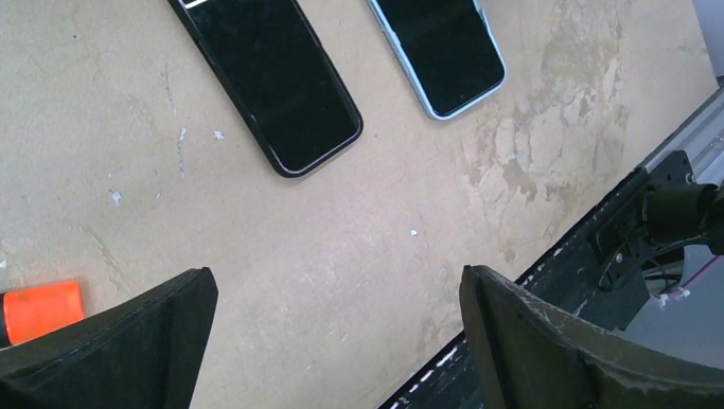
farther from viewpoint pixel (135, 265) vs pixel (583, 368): pixel (135, 265)
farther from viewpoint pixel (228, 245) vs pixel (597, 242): pixel (597, 242)
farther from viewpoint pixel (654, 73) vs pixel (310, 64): pixel (654, 73)
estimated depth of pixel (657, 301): 50.8 cm
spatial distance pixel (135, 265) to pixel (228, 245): 5.5 cm
